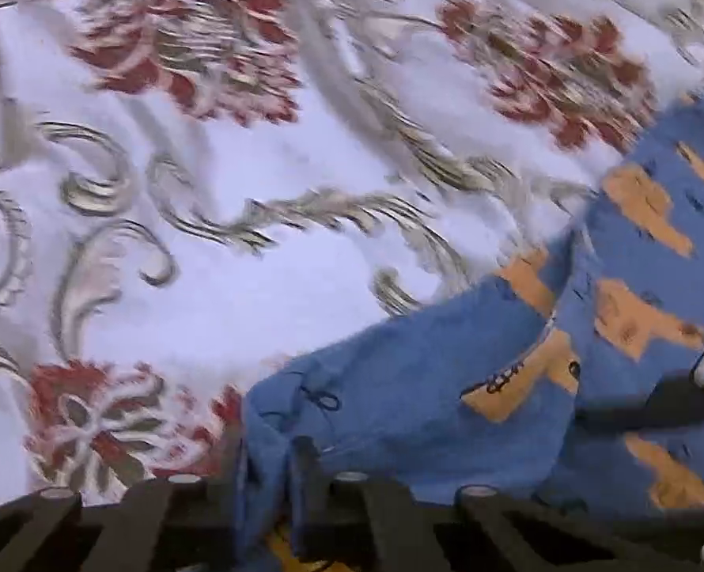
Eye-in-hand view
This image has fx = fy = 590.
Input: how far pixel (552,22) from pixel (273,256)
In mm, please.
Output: About 306 mm
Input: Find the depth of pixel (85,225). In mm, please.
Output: About 246 mm
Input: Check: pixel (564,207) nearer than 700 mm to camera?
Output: Yes
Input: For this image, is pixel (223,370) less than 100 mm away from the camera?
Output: No
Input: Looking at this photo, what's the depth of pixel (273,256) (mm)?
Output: About 273 mm
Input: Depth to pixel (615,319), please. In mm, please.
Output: About 254 mm
